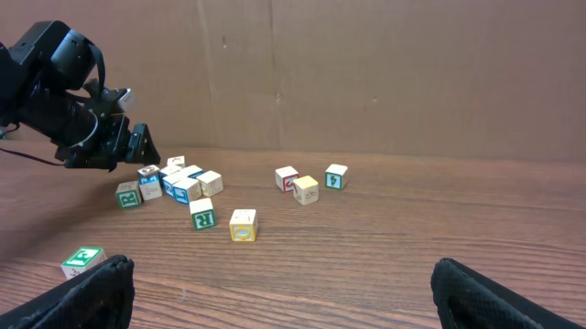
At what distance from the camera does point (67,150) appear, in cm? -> 39.8 centimetres
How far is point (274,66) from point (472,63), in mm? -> 352 millimetres
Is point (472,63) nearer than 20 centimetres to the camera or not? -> no
